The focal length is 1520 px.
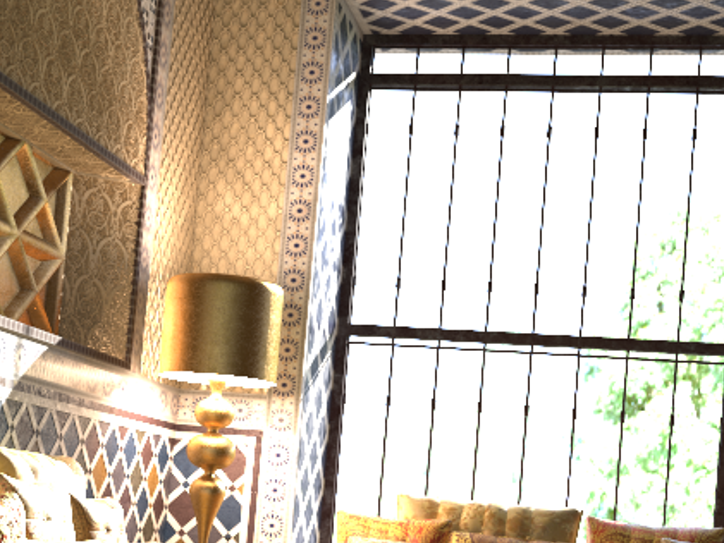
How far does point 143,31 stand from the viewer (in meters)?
9.35

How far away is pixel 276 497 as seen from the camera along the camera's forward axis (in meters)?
10.1

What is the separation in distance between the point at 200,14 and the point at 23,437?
378 cm

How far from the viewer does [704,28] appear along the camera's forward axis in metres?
10.9

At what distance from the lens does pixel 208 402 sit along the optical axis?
9.36 meters

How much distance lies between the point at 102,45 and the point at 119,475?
2569 millimetres

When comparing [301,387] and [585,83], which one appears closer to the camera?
[301,387]

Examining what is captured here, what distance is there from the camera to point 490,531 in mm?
9453

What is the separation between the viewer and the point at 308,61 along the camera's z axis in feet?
34.7

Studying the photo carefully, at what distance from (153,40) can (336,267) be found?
2287mm

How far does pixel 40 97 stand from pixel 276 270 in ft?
9.28

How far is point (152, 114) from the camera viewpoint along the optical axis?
953cm

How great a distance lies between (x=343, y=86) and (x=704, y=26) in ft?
8.18

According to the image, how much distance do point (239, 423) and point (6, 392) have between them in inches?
112

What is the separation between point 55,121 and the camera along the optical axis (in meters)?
8.05

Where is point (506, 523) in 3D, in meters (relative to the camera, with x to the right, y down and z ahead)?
(0.90, 1.57, 9.49)

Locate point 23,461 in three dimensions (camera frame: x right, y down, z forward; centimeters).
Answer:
(-165, 92, 726)

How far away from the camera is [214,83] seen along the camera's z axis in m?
10.7

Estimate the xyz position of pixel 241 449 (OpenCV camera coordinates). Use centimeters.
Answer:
(-81, 119, 1016)
